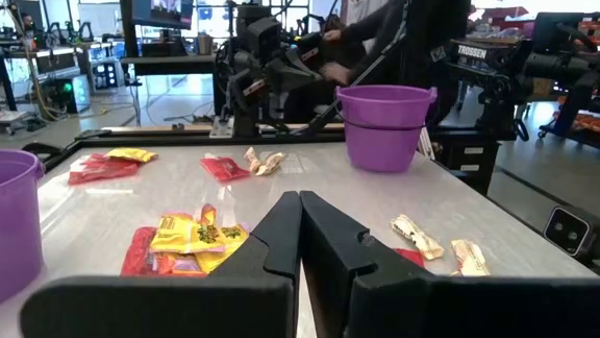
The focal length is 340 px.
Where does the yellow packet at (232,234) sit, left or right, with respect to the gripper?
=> left
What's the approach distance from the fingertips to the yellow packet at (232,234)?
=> 24.4 cm
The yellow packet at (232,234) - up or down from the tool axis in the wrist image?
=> down
